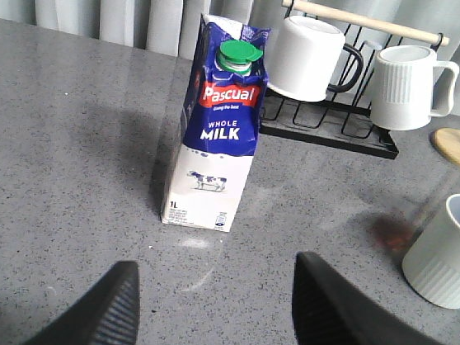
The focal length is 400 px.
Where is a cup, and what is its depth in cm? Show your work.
Position in the image: (402, 80)
Opposite edges: (408, 128), (420, 46)
Apparent size = sqrt((420 - 408)**2 + (128 - 46)**2) = 83 px
Physical size ~ 11.3 cm
Depth = focal length * physical size / apparent size = 400 * 11.3 / 83 = 54.5 cm
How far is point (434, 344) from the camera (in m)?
0.07
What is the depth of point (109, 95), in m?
0.58
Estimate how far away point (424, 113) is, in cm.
57.8
